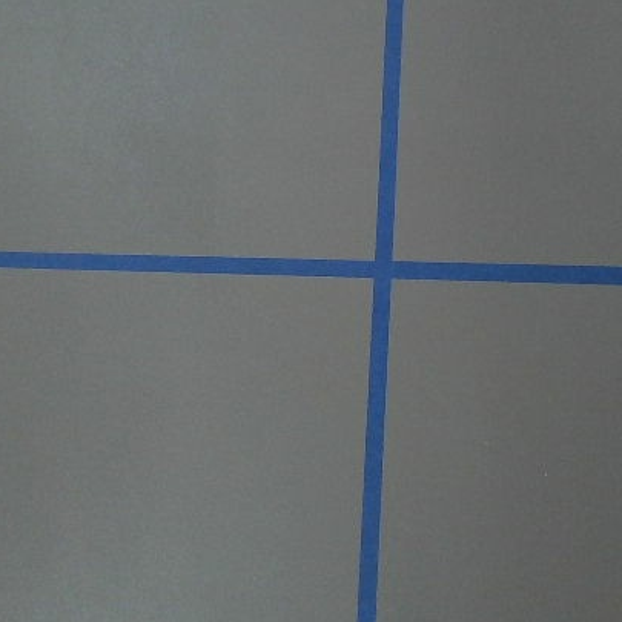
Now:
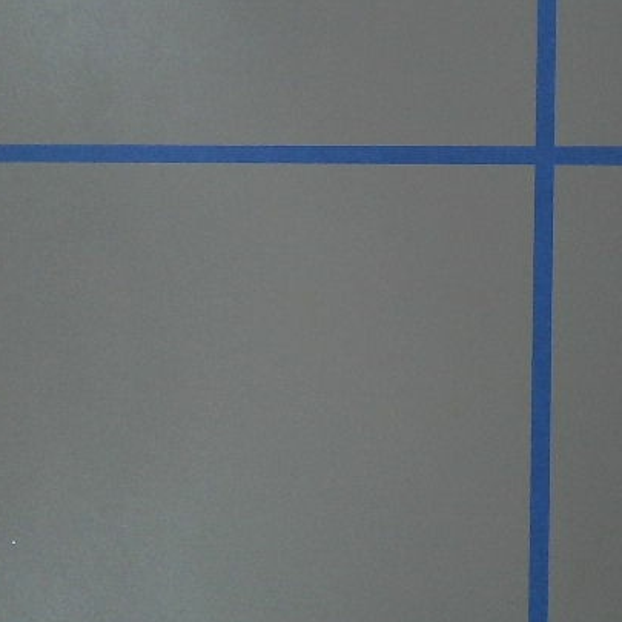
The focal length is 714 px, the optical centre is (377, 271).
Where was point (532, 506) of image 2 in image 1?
[361, 612]
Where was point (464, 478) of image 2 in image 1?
[298, 580]
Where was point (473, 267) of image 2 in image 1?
[315, 374]
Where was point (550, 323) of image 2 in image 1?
[384, 430]
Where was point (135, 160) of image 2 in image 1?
[24, 266]
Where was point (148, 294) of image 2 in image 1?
[25, 389]
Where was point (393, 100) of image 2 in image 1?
[250, 215]
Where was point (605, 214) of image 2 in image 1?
[439, 326]
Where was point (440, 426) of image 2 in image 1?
[277, 527]
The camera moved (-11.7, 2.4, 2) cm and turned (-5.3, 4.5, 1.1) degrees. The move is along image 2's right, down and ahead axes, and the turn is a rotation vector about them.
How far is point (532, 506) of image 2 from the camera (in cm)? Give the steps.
Same point in image 1: (361, 612)
Lens distortion: small
Without the rotation = (361, 612) rotated by (5.3, -4.5, -1.1) degrees = (312, 536)
Shift in x = 312 - 532 = -220 px
Pixels from centre = 312 - 377 = -65 px
Depth = (focal length * move right - pixels from centre * move ahead) / shift = (714 * (-11.7) - (-65) * 2) / (-220) = (-8353.8 - (-130)) / (-220) = -8223.8 / (-220) = 37.4 cm
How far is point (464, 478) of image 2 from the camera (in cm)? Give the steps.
Same point in image 1: (298, 580)
Lens distortion: small
Without the rotation = (298, 580) rotated by (5.3, -4.5, -1.1) degrees = (250, 509)
Shift in x = 250 - 464 = -214 px
Pixels from centre = 250 - 377 = -127 px
Depth = (focal length * move right - pixels from centre * move ahead) / shift = (714 * (-11.7) - (-127) * 2) / (-214) = (-8353.8 - (-254)) / (-214) = -8099.8 / (-214) = 37.8 cm
